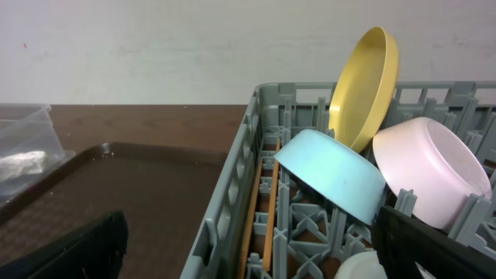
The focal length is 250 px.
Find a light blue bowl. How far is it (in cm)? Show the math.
Pixel: (336, 171)
Endpoints: (291, 140), (378, 202)
Apparent span = sqrt((378 - 291)**2 + (202 - 140)**2) = 107 px
Physical span ~ 10.0 cm
Distance = focal length * physical span / apparent span = 250 * 10.0 / 107 = 23.4 cm
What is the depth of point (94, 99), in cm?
68.6
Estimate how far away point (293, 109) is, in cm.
45.9
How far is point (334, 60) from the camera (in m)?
0.53
